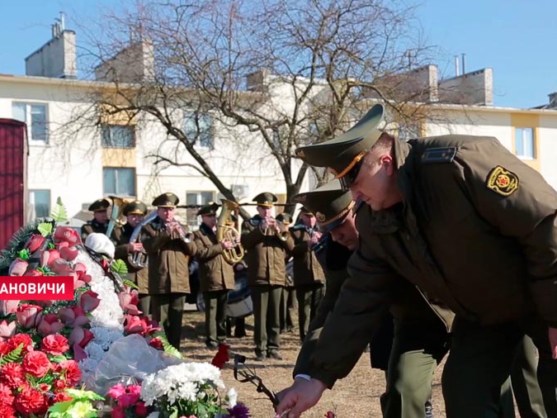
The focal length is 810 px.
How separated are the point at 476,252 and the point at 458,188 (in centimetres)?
31

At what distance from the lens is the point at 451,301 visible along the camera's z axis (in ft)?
12.2

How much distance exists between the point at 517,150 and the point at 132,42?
98.0 ft

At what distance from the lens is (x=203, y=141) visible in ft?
57.7

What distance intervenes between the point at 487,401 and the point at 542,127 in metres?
40.7

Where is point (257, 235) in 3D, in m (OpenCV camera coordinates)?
(-0.31, 0.39, 11.61)

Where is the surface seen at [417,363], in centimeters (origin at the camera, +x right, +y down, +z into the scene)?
(73, 82, 423)

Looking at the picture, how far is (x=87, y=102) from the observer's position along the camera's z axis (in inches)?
699

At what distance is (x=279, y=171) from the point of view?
20.2 metres

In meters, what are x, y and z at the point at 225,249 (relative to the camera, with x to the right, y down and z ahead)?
(-0.76, 0.59, 11.75)

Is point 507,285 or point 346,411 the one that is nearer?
point 507,285

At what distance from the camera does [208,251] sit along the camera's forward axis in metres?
11.6

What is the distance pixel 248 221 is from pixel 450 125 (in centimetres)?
730

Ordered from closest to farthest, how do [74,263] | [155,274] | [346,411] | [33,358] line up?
[33,358] → [74,263] → [346,411] → [155,274]

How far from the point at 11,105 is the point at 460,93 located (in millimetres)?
19713

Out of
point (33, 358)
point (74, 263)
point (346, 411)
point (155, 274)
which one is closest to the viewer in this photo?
point (33, 358)

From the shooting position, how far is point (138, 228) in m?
11.2

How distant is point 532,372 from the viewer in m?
4.46

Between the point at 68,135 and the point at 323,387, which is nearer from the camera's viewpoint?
the point at 323,387

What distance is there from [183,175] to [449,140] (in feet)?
96.7

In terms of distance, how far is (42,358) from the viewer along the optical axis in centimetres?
460

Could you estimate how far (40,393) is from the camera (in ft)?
14.4

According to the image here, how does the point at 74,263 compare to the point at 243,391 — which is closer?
the point at 74,263
